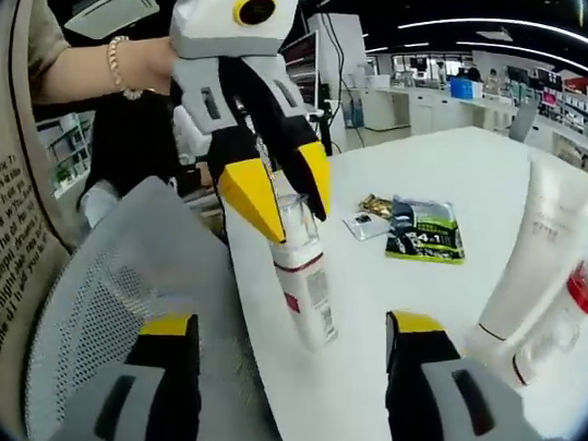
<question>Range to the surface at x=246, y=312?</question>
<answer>I'd say 25.3 centimeters.</answer>
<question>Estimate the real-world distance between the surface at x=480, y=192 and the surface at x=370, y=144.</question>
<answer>Straight line: 271.5 centimeters.</answer>
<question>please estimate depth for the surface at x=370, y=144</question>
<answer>The camera is 282.2 centimeters from the surface at x=370, y=144.</answer>
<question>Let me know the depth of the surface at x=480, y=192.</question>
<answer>Around 35.8 centimeters.</answer>
